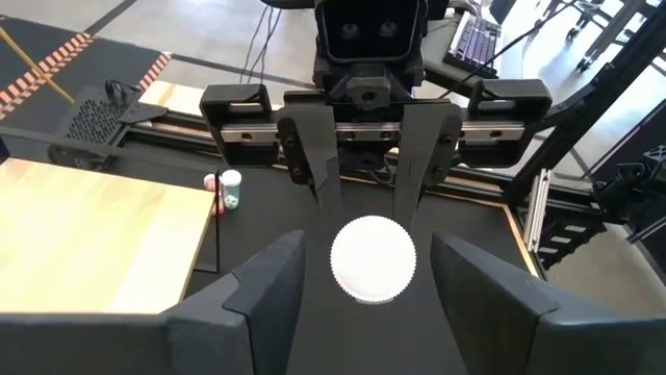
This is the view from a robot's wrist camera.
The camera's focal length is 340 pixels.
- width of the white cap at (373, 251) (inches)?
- 1.0 inches
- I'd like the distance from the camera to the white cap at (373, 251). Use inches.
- 4.0 inches
